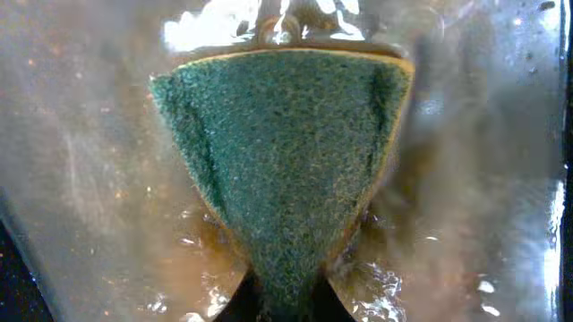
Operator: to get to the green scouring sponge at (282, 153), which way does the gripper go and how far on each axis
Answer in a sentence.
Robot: To bring the fingertips to the green scouring sponge at (282, 153), the gripper must move 0.000 metres left, 0.038 metres up and 0.005 metres forward.
